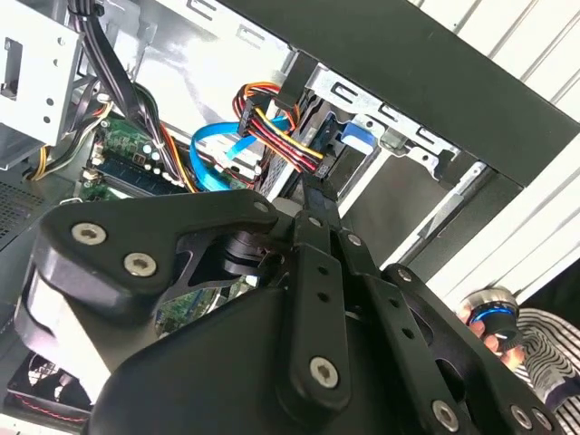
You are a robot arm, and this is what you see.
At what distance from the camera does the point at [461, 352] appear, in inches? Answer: 3.9 inches
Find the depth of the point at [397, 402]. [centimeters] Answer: 7.3 centimeters
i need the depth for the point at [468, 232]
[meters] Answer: 0.193 meters
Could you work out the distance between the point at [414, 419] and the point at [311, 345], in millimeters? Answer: 23 millimeters
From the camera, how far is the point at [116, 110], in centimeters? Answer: 33.1 centimeters
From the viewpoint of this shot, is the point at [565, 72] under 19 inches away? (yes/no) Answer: Yes
